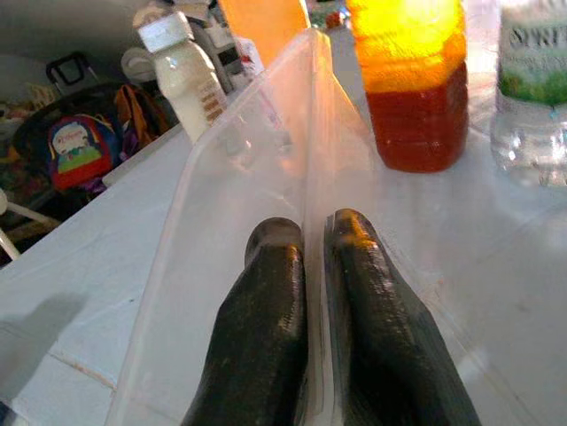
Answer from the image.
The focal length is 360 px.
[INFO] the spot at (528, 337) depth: 134 mm
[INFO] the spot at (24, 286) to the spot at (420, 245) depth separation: 126 mm
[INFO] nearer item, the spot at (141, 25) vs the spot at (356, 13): the spot at (356, 13)
